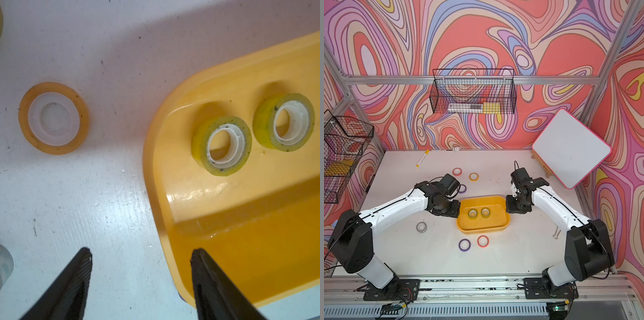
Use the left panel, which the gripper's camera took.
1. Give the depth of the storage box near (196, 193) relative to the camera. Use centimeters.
I'd estimate 18.7cm.
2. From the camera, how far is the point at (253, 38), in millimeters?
That's 165mm.
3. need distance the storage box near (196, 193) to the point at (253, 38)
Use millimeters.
About 141mm.
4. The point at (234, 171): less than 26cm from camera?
yep
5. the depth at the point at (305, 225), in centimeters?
Close to 19.6cm.
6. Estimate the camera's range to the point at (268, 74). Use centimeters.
It's 17.3cm away.
